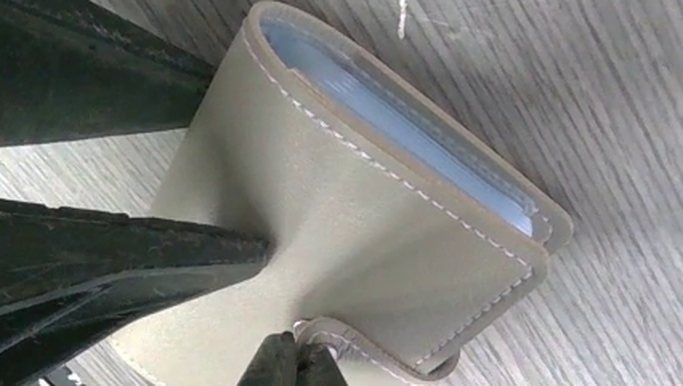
<question>Between point column 658, row 212 and point column 263, row 34, how far is it (centimeters)? Answer in a sentence.</question>
<answer>The distance is about 8.4 cm.</answer>
<question>Which of point column 587, row 370 and point column 88, row 287 is at the front, depth-wise? Tell me briefly.</question>
<answer>point column 88, row 287</answer>
<question>How far off is point column 505, row 76 from whoever took this picture (centimeters)? Answer in a sentence.</question>
<answer>It's about 13.6 cm away.</answer>
<question>How much distance separates the camera from point column 658, row 212 (centimeters)? Tell me briefly.</question>
<answer>14.1 cm.</answer>
